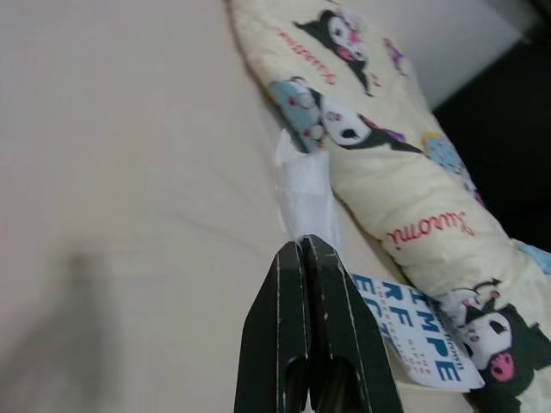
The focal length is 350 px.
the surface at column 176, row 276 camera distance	35.6 centimetres
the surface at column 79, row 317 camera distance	29.0 centimetres
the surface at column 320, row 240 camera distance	10.5 centimetres
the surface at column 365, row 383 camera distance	6.1 centimetres
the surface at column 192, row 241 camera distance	38.6 centimetres
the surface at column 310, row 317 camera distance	7.7 centimetres
